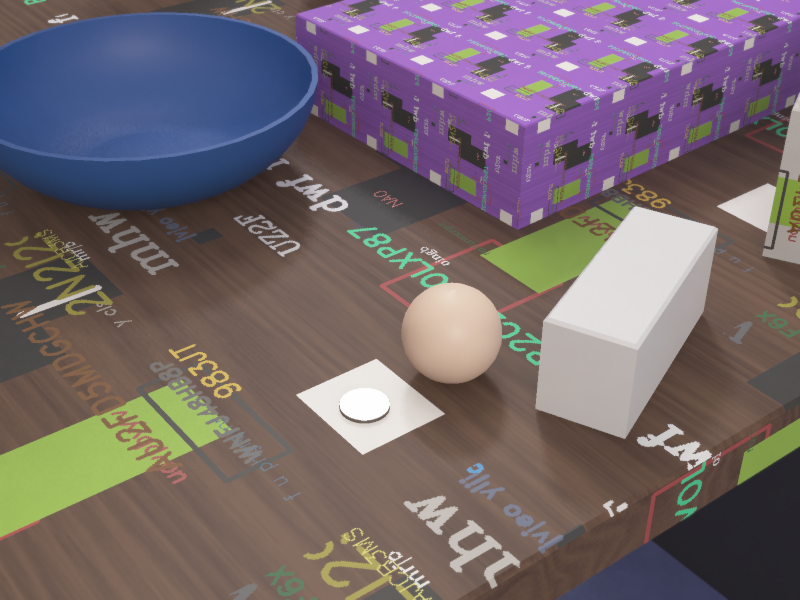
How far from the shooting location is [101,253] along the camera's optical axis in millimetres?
577

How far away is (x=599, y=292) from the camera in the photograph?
474 millimetres

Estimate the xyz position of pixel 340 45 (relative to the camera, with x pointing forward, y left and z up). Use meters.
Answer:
(0.655, 0.031, 0.134)

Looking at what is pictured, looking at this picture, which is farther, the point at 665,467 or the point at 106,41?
the point at 106,41

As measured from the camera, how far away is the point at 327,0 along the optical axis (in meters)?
0.847

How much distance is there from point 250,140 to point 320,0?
0.310 metres

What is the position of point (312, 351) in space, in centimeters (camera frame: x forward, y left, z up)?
(51.6, 3.6, -2.1)

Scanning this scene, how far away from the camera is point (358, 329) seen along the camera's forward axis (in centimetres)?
52.9

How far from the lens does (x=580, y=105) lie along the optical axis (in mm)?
586

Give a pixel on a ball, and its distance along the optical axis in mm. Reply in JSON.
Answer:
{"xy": [451, 333], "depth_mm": 473}

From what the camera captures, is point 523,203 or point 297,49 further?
point 297,49

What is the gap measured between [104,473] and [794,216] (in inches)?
12.67

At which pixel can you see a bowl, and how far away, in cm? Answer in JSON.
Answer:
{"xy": [150, 107], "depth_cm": 68.5}

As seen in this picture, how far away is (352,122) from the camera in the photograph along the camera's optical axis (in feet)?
2.205

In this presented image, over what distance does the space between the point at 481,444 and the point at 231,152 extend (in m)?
0.187

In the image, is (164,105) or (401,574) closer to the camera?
(401,574)

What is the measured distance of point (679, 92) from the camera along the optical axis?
0.635 metres

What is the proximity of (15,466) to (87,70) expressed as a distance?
0.295 meters

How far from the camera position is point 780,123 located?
27.44 inches
